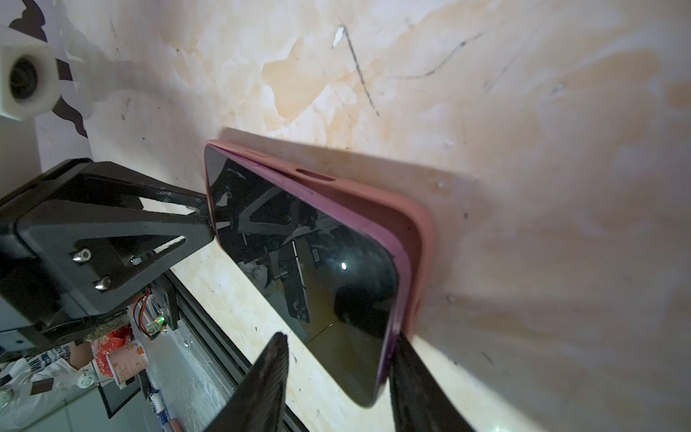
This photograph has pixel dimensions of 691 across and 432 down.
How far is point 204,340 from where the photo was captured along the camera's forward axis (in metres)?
0.280

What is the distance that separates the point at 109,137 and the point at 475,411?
484 millimetres

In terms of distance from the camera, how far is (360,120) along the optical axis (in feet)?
0.312

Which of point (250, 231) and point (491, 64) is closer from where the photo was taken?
point (491, 64)

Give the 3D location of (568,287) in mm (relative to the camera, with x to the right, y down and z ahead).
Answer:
(65, 21, 67)

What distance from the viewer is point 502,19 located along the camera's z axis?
63 millimetres

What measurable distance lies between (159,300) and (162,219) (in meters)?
0.264

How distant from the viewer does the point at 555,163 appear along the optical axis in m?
0.063

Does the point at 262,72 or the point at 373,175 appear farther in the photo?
the point at 262,72

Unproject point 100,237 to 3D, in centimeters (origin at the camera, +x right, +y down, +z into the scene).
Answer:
(-12.8, 1.7, 13.2)

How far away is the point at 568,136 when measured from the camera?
2.37 inches

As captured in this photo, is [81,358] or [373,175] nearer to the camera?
[373,175]

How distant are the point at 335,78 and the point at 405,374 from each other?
101 mm

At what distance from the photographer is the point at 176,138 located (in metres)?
0.207

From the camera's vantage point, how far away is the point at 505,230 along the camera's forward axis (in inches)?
2.88

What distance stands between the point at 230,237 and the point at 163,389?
2.068ft

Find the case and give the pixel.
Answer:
(418, 239)

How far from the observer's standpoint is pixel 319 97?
10.5 centimetres
